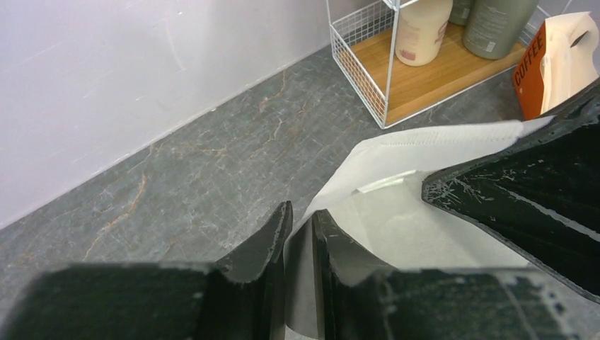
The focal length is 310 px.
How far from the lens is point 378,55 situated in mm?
590

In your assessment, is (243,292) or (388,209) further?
(388,209)

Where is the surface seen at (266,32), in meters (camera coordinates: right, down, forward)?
(-0.069, -0.247, 0.546)

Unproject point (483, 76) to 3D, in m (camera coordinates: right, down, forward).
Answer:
(0.317, -0.168, 0.538)

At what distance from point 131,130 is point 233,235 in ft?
0.933

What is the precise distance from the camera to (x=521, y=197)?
118 mm

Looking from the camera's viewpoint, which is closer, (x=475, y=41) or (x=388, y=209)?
(x=388, y=209)

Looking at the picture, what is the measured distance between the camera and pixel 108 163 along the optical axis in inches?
23.67

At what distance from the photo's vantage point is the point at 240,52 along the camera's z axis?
553mm

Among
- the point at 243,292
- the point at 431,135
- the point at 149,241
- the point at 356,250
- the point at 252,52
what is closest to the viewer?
the point at 243,292

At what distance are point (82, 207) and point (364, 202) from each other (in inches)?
24.18

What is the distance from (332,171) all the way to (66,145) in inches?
18.35

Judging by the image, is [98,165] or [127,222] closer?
[127,222]

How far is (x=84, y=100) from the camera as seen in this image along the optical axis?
0.485m

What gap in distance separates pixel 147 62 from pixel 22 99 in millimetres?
180

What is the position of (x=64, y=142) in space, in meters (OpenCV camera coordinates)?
(-0.416, -0.049, 0.523)

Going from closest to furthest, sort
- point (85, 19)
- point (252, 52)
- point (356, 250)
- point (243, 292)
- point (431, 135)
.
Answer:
1. point (243, 292)
2. point (356, 250)
3. point (431, 135)
4. point (85, 19)
5. point (252, 52)

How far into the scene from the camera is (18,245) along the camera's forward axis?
0.567 meters

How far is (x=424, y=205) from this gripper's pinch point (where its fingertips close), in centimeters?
6.9

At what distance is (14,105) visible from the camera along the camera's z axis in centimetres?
44.3

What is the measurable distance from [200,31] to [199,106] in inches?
6.12

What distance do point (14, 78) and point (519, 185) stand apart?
58.3cm

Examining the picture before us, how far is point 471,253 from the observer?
0.159 metres

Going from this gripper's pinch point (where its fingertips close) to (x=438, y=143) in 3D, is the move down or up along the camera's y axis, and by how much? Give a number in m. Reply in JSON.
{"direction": "up", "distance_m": 0.031}

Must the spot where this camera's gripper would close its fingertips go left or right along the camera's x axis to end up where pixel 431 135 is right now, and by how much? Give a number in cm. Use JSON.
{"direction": "right", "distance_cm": 5.8}

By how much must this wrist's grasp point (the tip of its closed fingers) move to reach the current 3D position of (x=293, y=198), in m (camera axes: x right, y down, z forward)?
(-0.016, 0.028, 0.362)

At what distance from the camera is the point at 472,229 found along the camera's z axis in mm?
159
